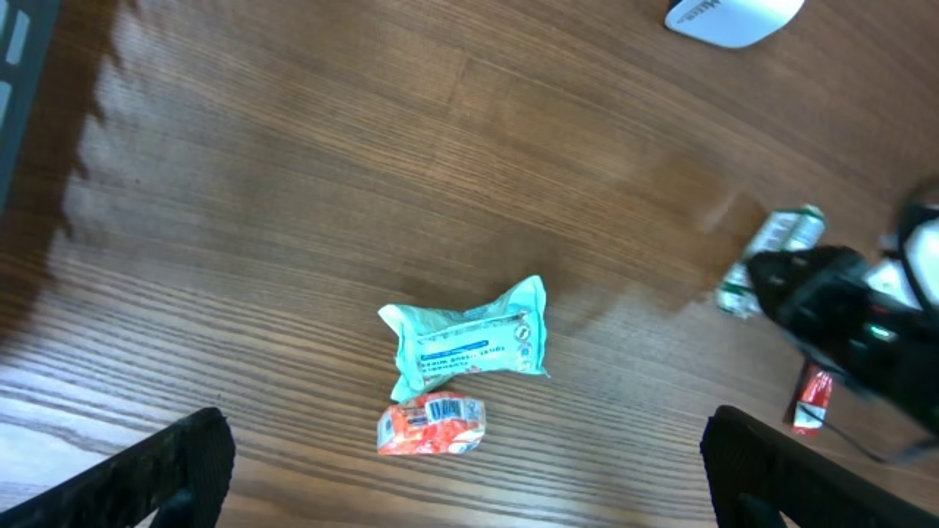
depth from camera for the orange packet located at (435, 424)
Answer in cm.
It's about 33.0cm away.
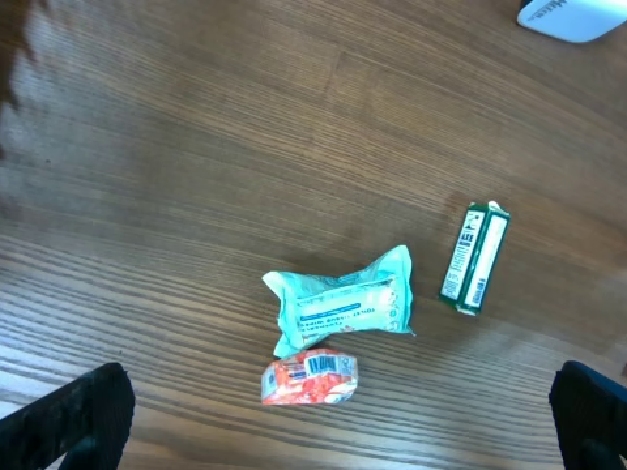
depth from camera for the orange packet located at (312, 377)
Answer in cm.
It's about 33.0cm away.
